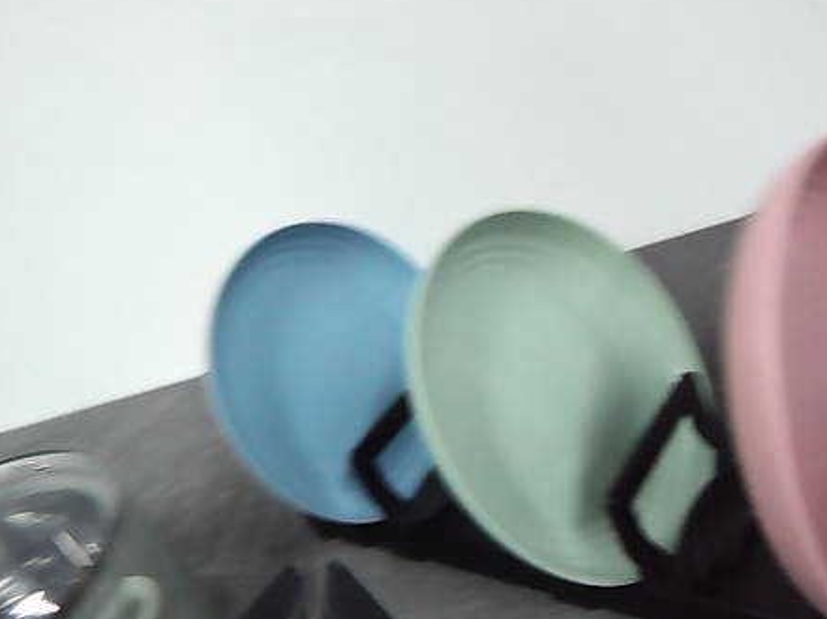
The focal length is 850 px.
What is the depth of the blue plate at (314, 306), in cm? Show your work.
Actual span ≈ 18.6 cm
Edges: (292, 502), (323, 223)
Apparent span = sqrt((323 - 292)^2 + (502 - 223)^2) = 281 px
Depth = focal length * actual span / apparent span = 850 * 18.6 / 281 = 56.3 cm
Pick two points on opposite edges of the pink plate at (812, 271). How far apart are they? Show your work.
Actual span ≈ 15.8 cm
Edges: (810, 152), (810, 597)
Apparent span = 597 - 152 = 445 px
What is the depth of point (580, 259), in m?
0.481
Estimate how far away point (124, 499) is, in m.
0.470
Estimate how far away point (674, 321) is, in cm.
47.6
